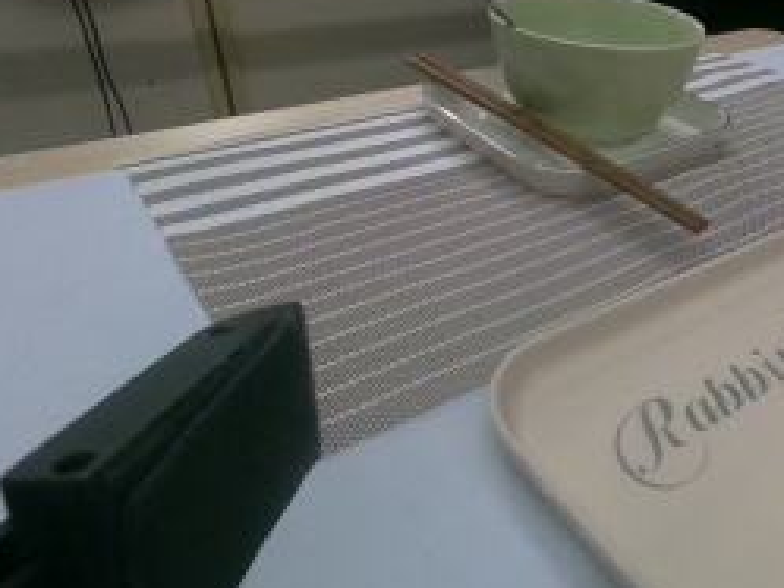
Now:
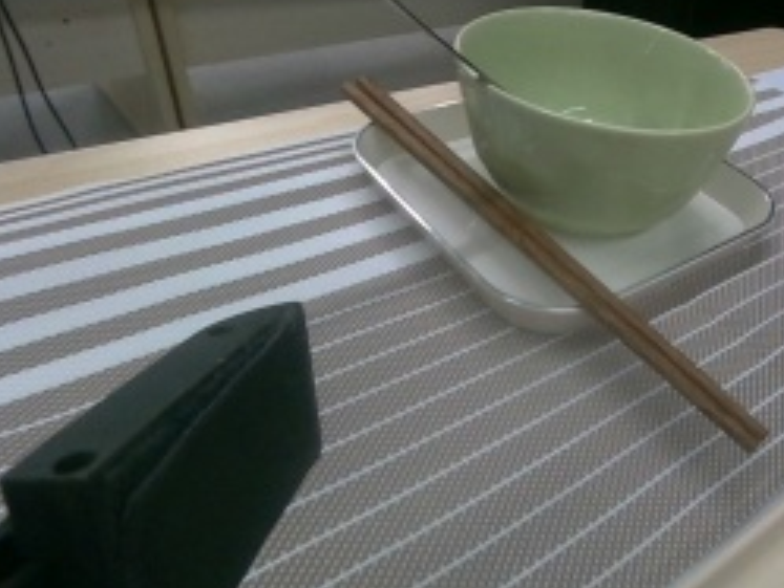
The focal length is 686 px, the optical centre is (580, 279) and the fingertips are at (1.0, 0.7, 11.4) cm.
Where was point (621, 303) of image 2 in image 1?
[610, 163]
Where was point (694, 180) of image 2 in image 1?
[665, 93]
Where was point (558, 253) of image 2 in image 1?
[567, 139]
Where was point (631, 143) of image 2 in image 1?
[617, 58]
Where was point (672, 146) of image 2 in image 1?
[645, 59]
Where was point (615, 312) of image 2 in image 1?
[605, 166]
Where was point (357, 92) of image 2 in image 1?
[419, 62]
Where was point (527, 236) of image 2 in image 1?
[545, 131]
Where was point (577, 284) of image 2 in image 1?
[580, 154]
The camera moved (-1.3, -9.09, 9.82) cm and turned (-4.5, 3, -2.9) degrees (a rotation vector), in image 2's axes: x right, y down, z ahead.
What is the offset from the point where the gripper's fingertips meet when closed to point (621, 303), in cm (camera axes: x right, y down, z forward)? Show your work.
In image 1: (610, 163)
Lens distortion: small
With the camera's turn undone = (610, 163) rotated by (4.5, -3, 2.9) degrees = (582, 108)
Shift in y = 108 - 303 = -195 px
Pixels from centre = 108 - 279 = -171 px
Depth = (focal length * move down - pixels from centre * move ahead) / shift = (686 * (-9.09) - (-171) * 9.82) / (-195) = (-6235.74 - (-1679.22)) / (-195) = -4556.52 / (-195) = 23.4 cm
Right of the camera = (x - centre x) * depth / focal length = (621 - 580) * 23.4 / 686 = 1.4 cm
Down from the camera = (y - centre y) * depth / focal length = (303 - 279) * 23.4 / 686 = 0.8 cm
From the fingertips = (right, down, depth) - fingertips = (1.4, 0.8, 23.4) - (1.0, 0.7, 11.4) = (0.4, 0.1, 12.0) cm
If I closed now, would that point be between the fingertips? no
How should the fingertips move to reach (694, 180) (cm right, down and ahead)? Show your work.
In image 1: (665, 93)
Lens distortion: small
With the camera's turn undone = (665, 93) rotated by (4.5, -3, 2.9) degrees = (641, 39)
Shift in y = 39 - 180 = -141 px
Pixels from centre = 39 - 279 = -240 px
Depth = (focal length * move down - pixels from centre * move ahead) / shift = (686 * (-9.09) - (-240) * 9.82) / (-141) = (-6235.74 - (-2356.8)) / (-141) = -3878.94 / (-141) = 27.5 cm
Right of the camera = (x - centre x) * depth / focal length = (694 - 580) * 27.5 / 686 = 4.6 cm
Down from the camera = (y - centre y) * depth / focal length = (180 - 279) * 27.5 / 686 = -4.0 cm
From the fingertips = (right, down, depth) - fingertips = (4.6, -4.0, 27.5) - (1.0, 0.7, 11.4) = (3.6, -4.7, 16.1) cm
If I closed now, would that point be between the fingertips? no
